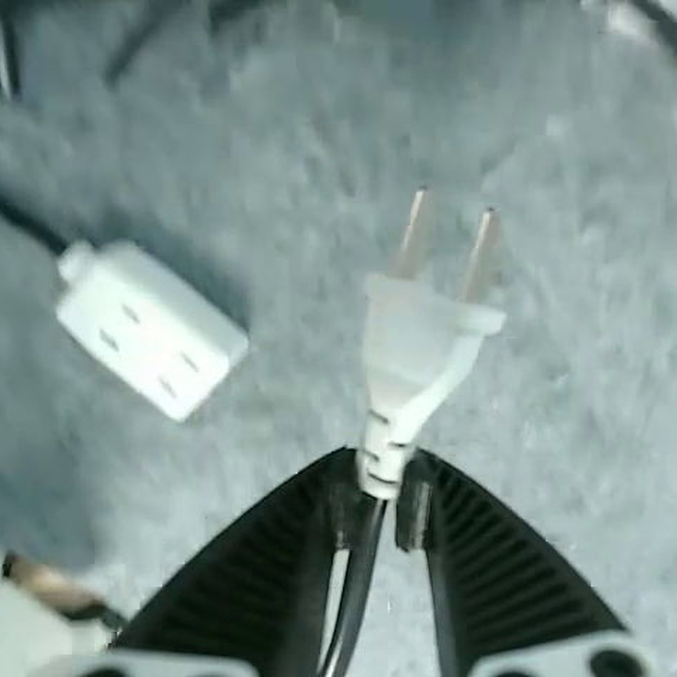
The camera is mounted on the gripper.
Question: Quick check: width of the white outlet socket @ 151,326? In m, please.
Answer: 0.038 m

Question: distance from camera to the white outlet socket @ 151,326? In m, please.
Answer: 0.199 m

Question: What is the longest dimension of the white outlet socket @ 151,326? In m, please.
Answer: 0.061 m

